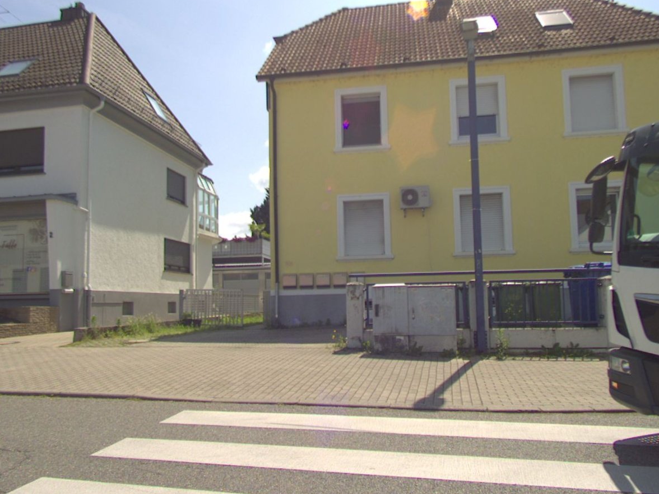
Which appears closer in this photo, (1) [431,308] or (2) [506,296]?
(1) [431,308]

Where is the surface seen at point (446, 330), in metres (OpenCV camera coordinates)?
(1.94, 1.35, 9.39)

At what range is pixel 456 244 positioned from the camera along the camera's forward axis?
15335 millimetres

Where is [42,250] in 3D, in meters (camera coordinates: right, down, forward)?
(-8.69, 0.09, 16.59)

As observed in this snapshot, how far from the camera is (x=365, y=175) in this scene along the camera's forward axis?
15.9m

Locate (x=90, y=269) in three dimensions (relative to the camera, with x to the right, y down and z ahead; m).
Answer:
(-7.65, 0.68, 17.59)

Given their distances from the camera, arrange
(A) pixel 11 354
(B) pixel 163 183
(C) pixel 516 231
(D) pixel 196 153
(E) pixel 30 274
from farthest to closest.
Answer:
(D) pixel 196 153 > (B) pixel 163 183 > (E) pixel 30 274 > (C) pixel 516 231 > (A) pixel 11 354

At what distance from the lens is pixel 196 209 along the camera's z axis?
25.8m

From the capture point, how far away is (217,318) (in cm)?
2026

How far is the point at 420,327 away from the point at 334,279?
20.7 ft

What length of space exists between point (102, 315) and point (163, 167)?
7.34 metres

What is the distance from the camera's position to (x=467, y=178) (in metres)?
15.5

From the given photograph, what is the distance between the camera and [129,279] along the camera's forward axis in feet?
65.3

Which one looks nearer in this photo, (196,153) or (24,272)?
(24,272)

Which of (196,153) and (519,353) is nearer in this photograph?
(519,353)

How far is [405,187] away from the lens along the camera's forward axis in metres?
15.2

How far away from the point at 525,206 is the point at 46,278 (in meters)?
14.0

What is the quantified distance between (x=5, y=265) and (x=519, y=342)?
49.5ft

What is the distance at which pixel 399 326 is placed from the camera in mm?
9532

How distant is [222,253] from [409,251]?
26.9m

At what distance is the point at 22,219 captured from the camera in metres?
16.7

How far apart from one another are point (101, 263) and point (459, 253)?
1145 cm

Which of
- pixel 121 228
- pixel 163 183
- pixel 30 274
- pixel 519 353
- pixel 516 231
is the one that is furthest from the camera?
pixel 163 183
